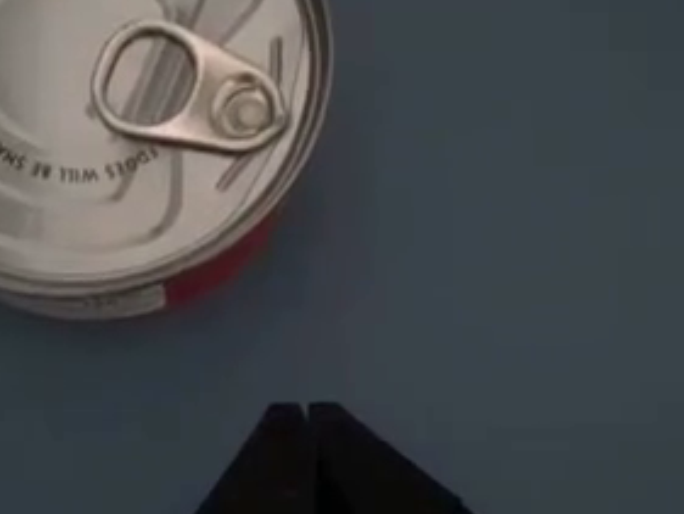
Query: Length of the silver pull-tab lid @ (232, 120) (longest side)?
Options: 32 millimetres | 52 millimetres
Result: 32 millimetres
Query: Estimate the distance that separates the silver pull-tab lid @ (232, 120) and the tuna tin @ (76, 40).
Options: 75 millimetres | 30 millimetres | 118 millimetres | 48 millimetres
Result: 30 millimetres
Query: Test: the silver pull-tab lid @ (232, 120) width greater than 50 millimetres?
Options: Yes | No
Result: No
Query: What's the distance from my viewpoint to the silver pull-tab lid @ (232, 120)?
Options: 466 millimetres | 131 millimetres | 247 millimetres | 878 millimetres
Result: 131 millimetres
